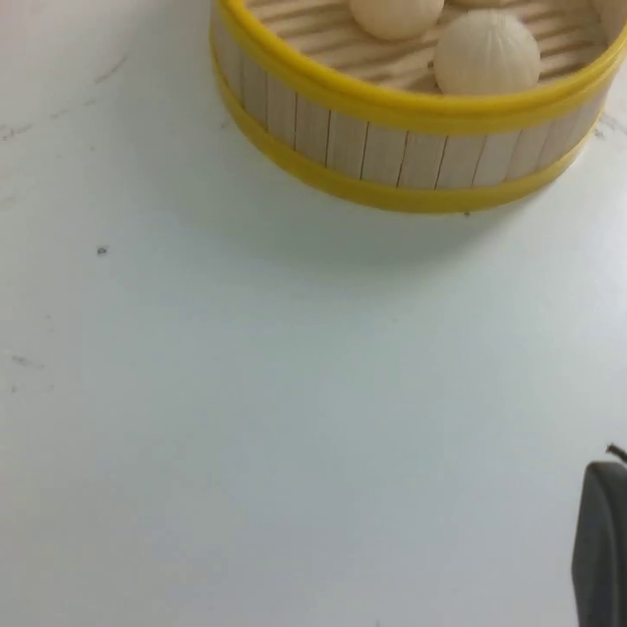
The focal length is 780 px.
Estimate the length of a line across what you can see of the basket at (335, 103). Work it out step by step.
Actual span ≈ 19.2 cm
Opposite edges: (226, 106), (602, 106)
Span in pixels = 602 - 226 = 376 px
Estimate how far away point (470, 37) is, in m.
0.369
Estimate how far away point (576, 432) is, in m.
0.337
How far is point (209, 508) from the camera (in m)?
0.302
